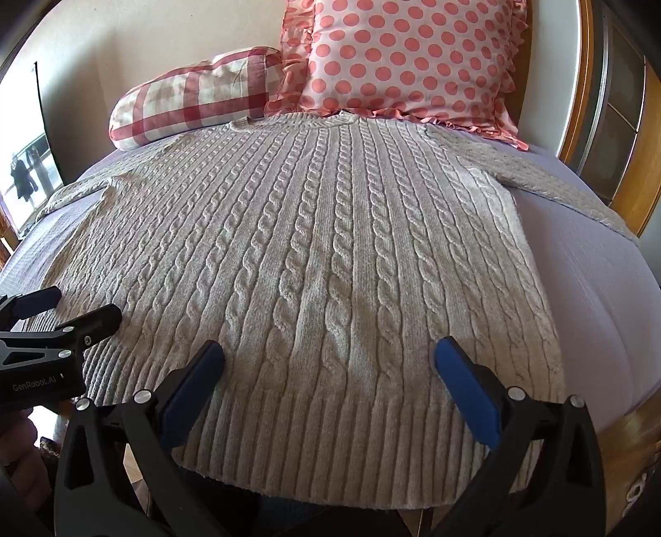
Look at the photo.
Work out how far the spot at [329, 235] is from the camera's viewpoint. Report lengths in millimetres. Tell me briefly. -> Looks like 162 millimetres.
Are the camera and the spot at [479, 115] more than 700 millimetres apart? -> No.
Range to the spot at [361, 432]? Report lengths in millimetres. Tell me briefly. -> Roughly 84 millimetres.
